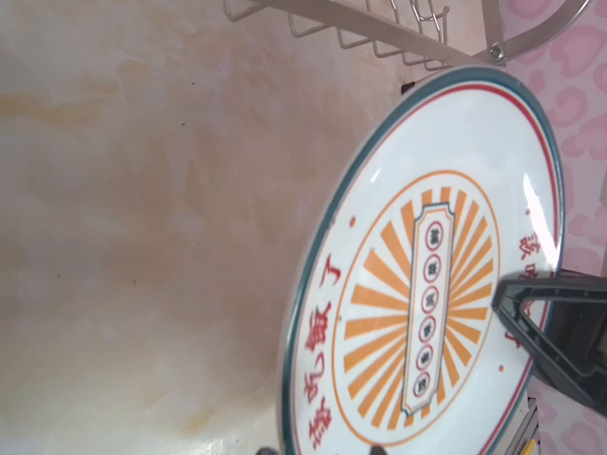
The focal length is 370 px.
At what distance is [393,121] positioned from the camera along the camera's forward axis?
0.11 metres

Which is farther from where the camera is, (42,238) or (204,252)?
(204,252)

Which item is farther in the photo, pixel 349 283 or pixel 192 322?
pixel 192 322

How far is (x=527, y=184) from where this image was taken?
6.88 inches

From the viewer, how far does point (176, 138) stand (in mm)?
172

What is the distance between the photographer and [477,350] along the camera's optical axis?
0.18 meters

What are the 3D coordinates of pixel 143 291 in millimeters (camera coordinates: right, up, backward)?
(-66, -25, -154)

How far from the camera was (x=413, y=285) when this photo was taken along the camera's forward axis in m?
0.14

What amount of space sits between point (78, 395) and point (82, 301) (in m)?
0.03

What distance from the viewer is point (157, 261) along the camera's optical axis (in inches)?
6.27

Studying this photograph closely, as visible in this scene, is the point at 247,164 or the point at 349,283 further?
the point at 247,164

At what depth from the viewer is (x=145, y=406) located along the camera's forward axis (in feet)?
0.49

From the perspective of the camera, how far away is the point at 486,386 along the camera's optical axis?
185 mm

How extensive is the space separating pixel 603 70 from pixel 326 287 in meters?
0.71

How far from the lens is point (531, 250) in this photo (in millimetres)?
191

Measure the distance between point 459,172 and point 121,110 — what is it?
137 mm

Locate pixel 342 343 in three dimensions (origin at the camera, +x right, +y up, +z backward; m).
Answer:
(0.013, -0.036, -0.116)

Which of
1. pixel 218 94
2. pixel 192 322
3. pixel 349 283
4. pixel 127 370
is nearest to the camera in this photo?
pixel 349 283

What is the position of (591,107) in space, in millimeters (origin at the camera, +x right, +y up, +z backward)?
(467, 179, -588)

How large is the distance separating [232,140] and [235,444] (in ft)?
0.47

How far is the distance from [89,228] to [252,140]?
0.306ft

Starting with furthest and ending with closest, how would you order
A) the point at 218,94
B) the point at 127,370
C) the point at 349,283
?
the point at 218,94 > the point at 127,370 > the point at 349,283

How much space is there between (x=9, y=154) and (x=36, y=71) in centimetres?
3.0
